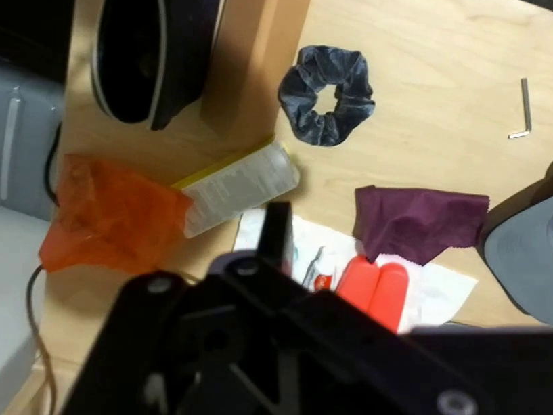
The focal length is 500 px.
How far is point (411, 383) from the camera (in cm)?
7.2
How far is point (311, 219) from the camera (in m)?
0.541
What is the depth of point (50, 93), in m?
1.038
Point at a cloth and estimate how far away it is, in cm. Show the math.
Location: (413, 221)
Edge pixels: (356, 221), (479, 231)
Span in the image = √((479 - 356)² + (231 - 221)²) = 123 px
Physical span ≈ 13.4 cm
Distance from the camera = focal length · physical span / span in the image = 500 · 13.4 / 123 = 54.5 cm
